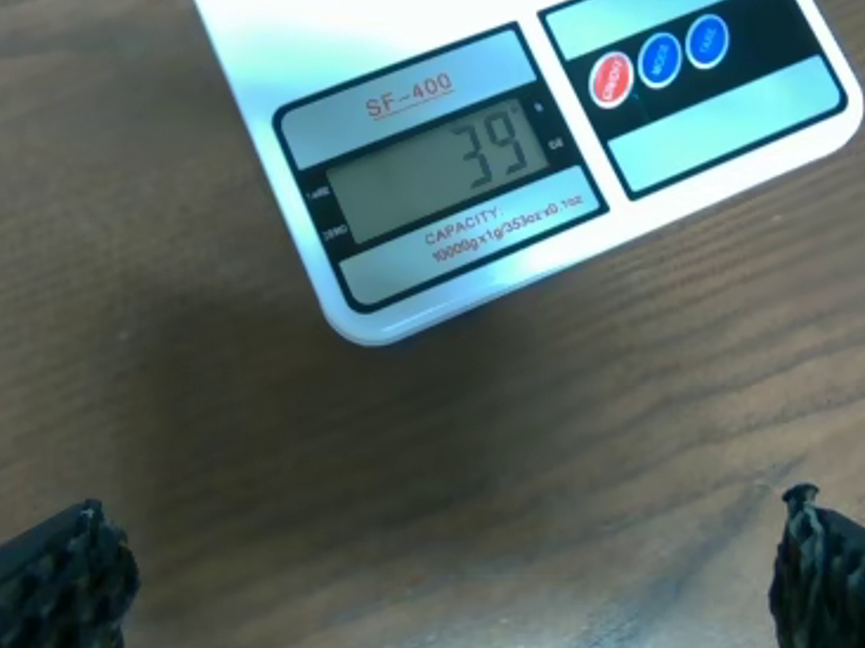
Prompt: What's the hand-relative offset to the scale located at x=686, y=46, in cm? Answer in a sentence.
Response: To touch the scale located at x=686, y=46, the robot must shift its gripper 6.2 cm right, 4.0 cm up and 13.7 cm forward.

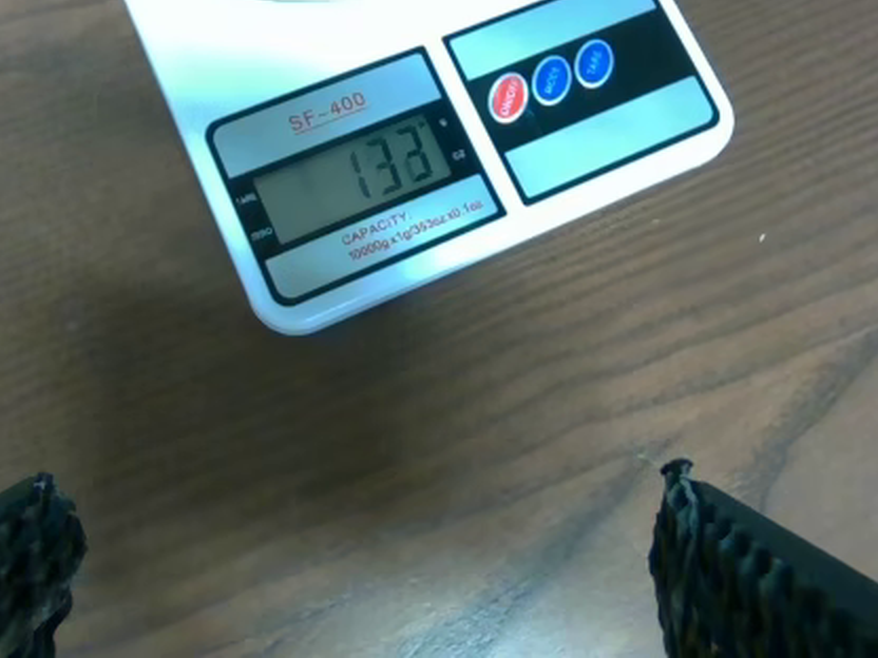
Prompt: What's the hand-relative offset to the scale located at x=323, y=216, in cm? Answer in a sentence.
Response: To touch the scale located at x=323, y=216, the robot must shift its gripper 1.1 cm left, 0.6 cm up and 10.4 cm forward.

